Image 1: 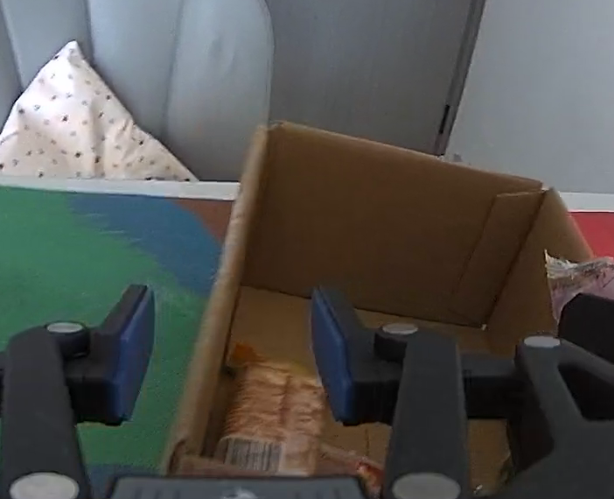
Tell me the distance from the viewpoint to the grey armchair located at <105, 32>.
0.74 m
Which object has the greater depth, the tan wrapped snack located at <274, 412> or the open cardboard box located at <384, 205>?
the open cardboard box
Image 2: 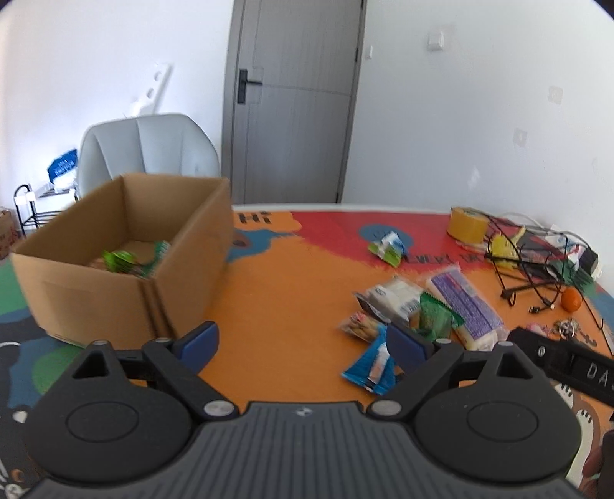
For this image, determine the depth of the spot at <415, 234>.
0.46 m
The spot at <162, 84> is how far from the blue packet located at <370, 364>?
1.77 m
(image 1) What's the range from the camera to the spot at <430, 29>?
1.83 m
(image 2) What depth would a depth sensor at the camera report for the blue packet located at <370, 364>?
0.20 m
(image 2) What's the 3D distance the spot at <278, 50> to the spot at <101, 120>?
1.17 m
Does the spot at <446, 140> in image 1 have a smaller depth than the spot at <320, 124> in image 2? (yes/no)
no
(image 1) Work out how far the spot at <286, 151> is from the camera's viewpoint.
0.30 m
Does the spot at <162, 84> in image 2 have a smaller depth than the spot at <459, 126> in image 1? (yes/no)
yes
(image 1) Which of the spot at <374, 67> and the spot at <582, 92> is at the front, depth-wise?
the spot at <582, 92>
